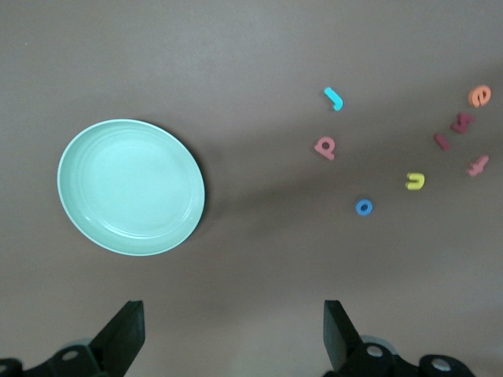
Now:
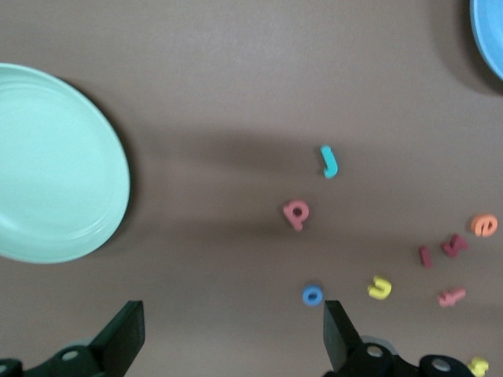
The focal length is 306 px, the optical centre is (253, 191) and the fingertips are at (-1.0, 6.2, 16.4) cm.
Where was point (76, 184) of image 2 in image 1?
[163, 190]
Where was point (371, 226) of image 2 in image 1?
[387, 134]
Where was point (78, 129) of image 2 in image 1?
[152, 149]
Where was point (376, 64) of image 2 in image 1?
[338, 11]
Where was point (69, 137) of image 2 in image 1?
[148, 158]
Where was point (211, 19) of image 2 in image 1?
[210, 34]
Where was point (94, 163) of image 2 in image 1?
[171, 170]
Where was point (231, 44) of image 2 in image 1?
[230, 45]
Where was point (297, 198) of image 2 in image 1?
[322, 135]
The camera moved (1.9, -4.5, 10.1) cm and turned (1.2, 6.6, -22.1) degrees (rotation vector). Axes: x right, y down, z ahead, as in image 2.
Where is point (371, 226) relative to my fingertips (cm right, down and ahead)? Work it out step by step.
Match in image 1: (387, 134)
Lens distortion: small
Corrected for the turn = (387, 134) rotated by (-1.2, -6.6, 22.1) degrees = (357, 188)
Parallax in y = 188 − 226 = -38 px
Pixels from centre = 188 − 191 = -3 px
Depth = (focal length × move down − pixels from centre × move ahead) / parallax = (306 × (-4.5) − (-3) × 10.1) / (-38) = (-1377 − (-30.3)) / (-38) = -1346.7 / (-38) = 35.4 cm
Right of the camera = (x − centre x) × depth / focal length = (371 − 253) × 35.4 / 306 = 13.7 cm
Down from the camera = (y − centre y) × depth / focal length = (226 − 191) × 35.4 / 306 = 4.0 cm
Offset = (right, down, depth) − fingertips = (13.7, 4.0, 35.4) − (-1.0, 6.2, 16.4) = (14.7, -2.2, 19.0) cm
Is that point where the fingertips would close? no
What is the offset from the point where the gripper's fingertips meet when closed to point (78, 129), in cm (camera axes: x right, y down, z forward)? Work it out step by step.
Match in image 1: (152, 149)
Lens distortion: small
Corrected for the turn = (152, 149) rotated by (-1.2, -6.6, 22.1) degrees = (136, 111)
Parallax in x = 136 − 78 = 58 px
Pixels from centre = 136 − 253 = -117 px
Depth = (focal length × move right − pixels from centre × move ahead) / parallax = (306 × 1.9 − (-117) × 10.1) / 58 = (581.4 − (-1181.7)) / 58 = 1763.1 / 58 = 30.4 cm
Right of the camera ≈ -17.7 cm
Down from the camera ≈ -6.2 cm
Offset = (right, down, depth) − fingertips = (-17.7, -6.2, 30.4) − (-1.0, 6.2, 16.4) = (-16.7, -12.4, 14.0) cm
Is that point where the fingertips would close? no
